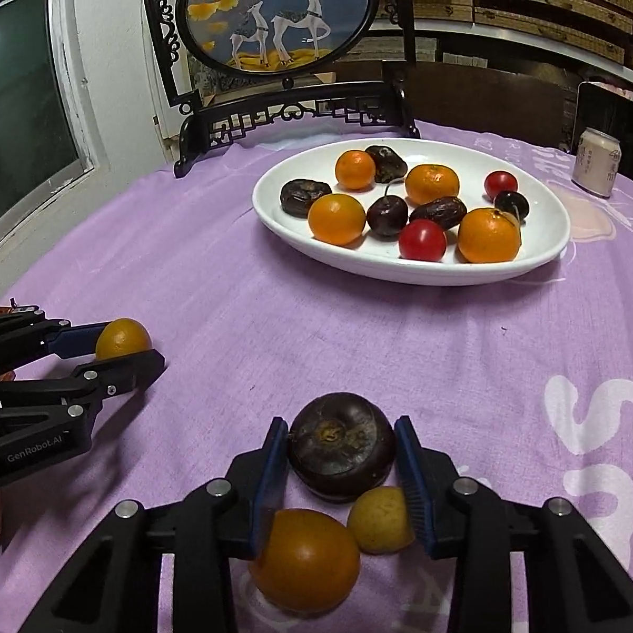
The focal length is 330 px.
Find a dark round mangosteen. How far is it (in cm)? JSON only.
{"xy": [340, 452], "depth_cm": 10.8}
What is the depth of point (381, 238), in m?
0.217
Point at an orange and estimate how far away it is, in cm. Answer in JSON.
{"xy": [308, 564], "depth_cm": 7.6}
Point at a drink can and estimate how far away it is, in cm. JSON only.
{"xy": [589, 153], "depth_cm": 27.8}
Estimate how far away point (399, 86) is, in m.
0.385
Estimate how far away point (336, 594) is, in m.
0.076
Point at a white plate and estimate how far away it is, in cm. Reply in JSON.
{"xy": [545, 231], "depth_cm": 20.4}
